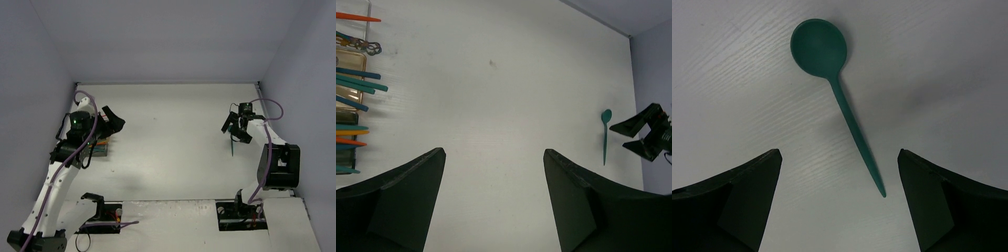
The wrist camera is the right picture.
Right now, the teal spoon @ (829, 79) is 6.1 centimetres from the gripper tips.
